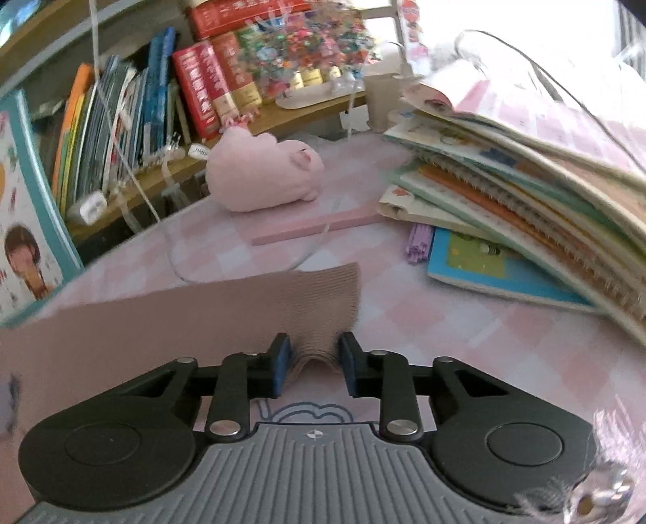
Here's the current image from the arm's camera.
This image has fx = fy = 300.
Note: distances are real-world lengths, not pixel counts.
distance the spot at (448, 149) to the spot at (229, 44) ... 15.1 inches
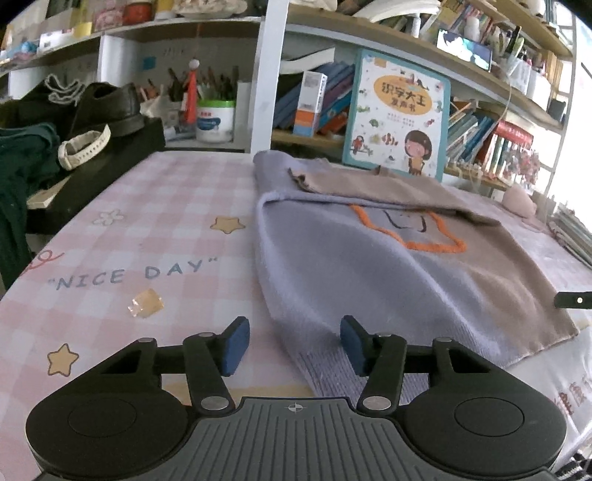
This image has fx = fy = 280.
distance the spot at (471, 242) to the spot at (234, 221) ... 12.1 inches
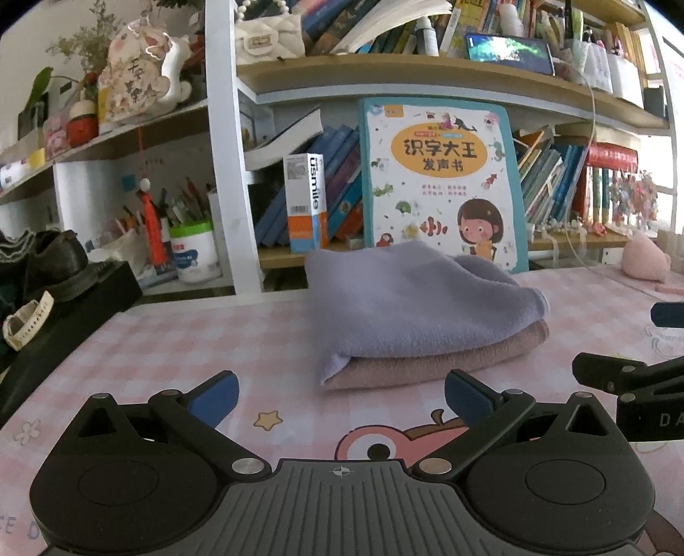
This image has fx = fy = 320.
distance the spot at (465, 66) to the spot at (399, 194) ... 9.2 inches
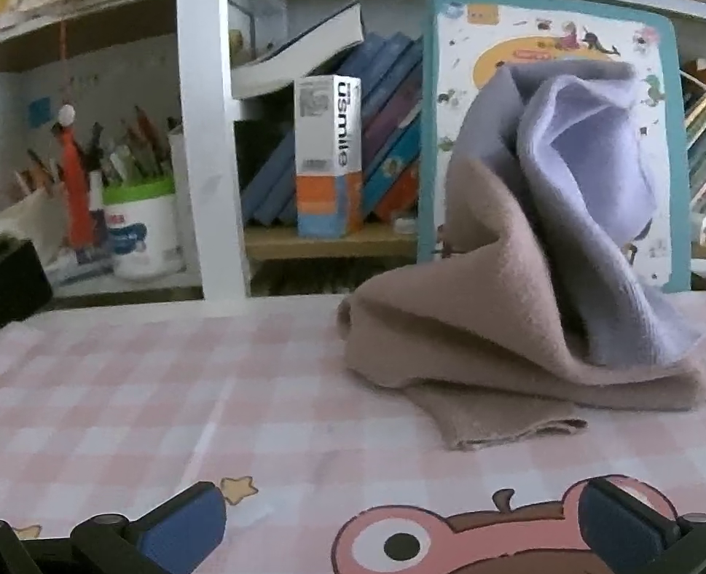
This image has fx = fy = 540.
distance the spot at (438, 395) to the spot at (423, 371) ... 0.6 inches
